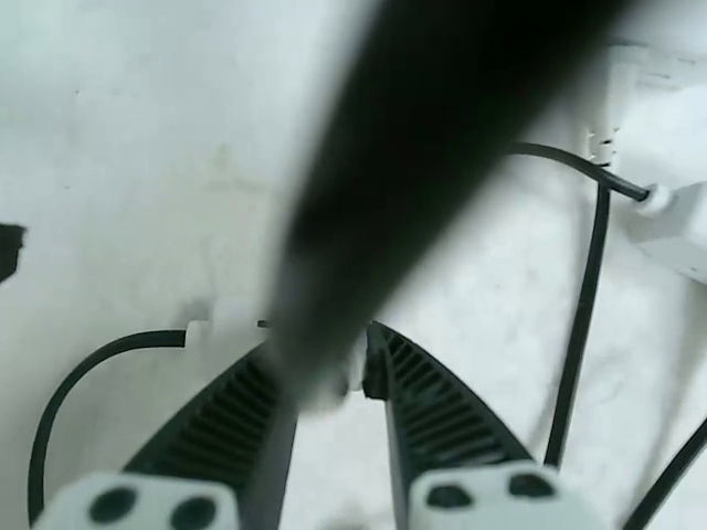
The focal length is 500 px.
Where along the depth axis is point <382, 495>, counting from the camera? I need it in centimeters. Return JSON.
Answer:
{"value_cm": 15.8}
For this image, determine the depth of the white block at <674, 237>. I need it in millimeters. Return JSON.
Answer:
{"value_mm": 148}
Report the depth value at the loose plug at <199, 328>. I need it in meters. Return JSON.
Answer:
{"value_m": 0.157}
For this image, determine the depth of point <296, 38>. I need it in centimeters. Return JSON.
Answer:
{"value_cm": 16.7}
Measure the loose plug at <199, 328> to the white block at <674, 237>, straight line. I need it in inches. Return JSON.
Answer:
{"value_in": 5.8}
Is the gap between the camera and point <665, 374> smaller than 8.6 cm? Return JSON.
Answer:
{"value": false}
